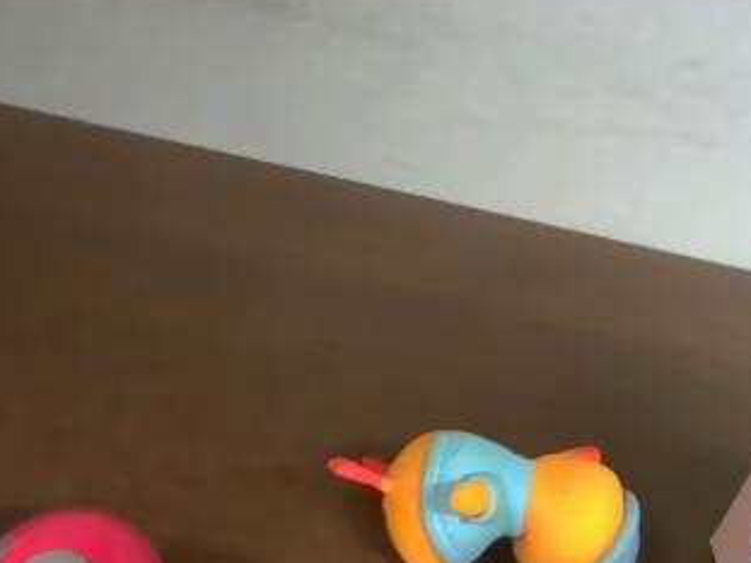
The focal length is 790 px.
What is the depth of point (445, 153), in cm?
60.6
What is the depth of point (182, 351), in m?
0.402
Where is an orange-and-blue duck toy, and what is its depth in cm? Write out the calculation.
Location: (469, 494)
Opposite edges: (383, 501), (637, 530)
Apparent size = √((637 - 383)² + (530 - 501)²) = 256 px
Physical size ≈ 9.7 cm
Distance from the camera = focal length × physical size / apparent size = 790 × 9.7 / 256 = 29.9 cm
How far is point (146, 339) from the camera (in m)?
0.404
